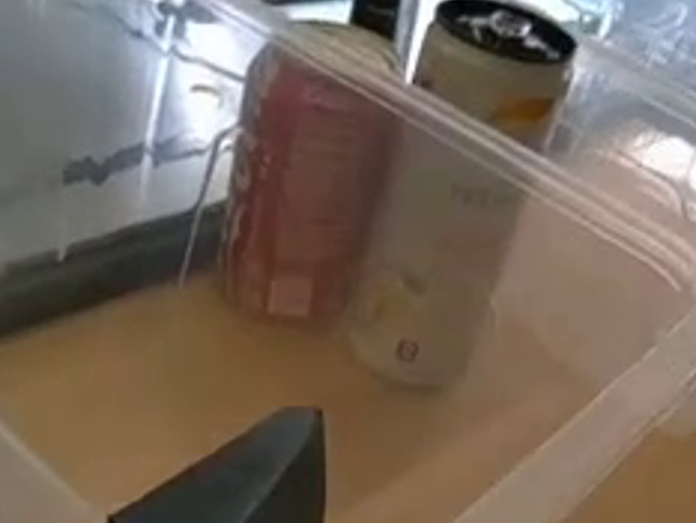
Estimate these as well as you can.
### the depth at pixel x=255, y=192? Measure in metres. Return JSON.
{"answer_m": 0.403}

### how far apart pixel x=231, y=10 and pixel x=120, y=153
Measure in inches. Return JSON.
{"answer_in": 3.4}

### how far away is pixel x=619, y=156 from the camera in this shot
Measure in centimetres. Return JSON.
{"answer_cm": 39.7}

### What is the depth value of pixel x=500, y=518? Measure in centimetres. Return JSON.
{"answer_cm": 16.5}

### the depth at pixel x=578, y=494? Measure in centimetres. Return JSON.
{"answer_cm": 17.5}

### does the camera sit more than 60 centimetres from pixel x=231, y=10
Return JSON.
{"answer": false}

